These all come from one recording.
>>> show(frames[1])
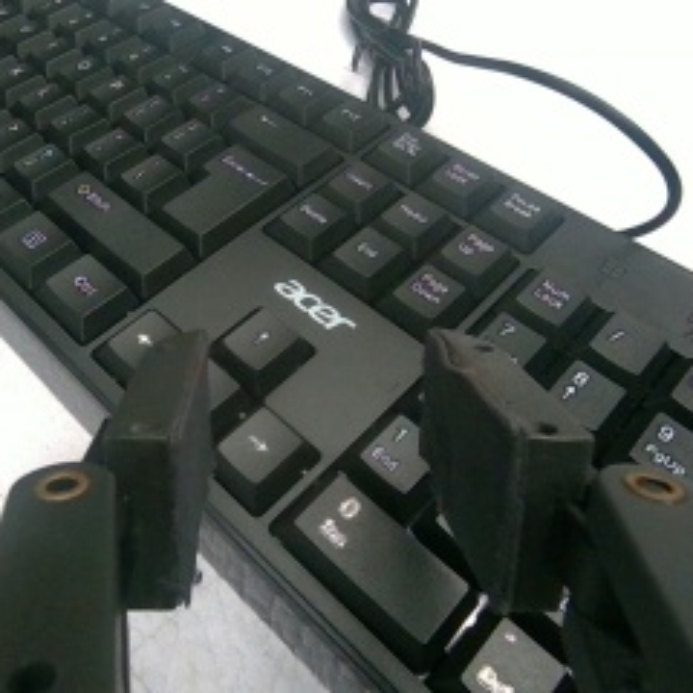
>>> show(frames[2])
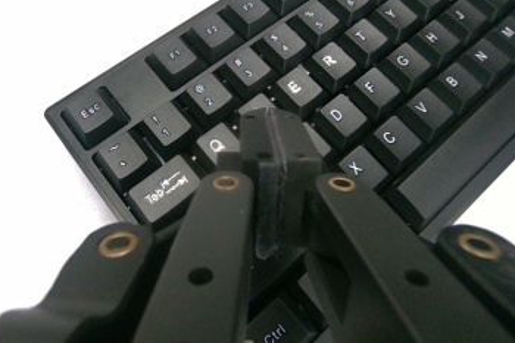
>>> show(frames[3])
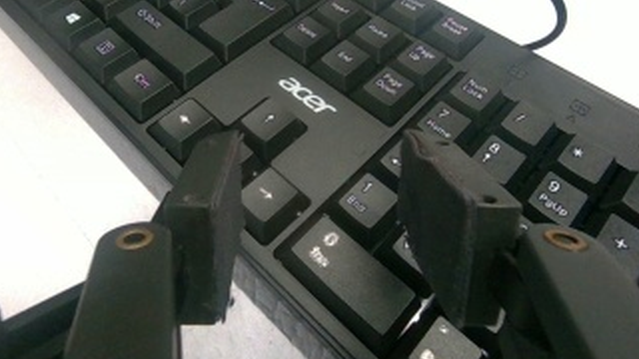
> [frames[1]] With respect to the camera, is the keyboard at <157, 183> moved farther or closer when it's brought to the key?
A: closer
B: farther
A
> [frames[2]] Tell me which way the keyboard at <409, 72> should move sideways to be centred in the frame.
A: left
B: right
A
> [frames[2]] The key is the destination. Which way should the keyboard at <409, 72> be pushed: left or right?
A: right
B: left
B
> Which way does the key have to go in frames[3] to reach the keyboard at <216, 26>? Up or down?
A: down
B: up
B
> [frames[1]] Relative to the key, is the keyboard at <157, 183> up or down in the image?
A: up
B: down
A
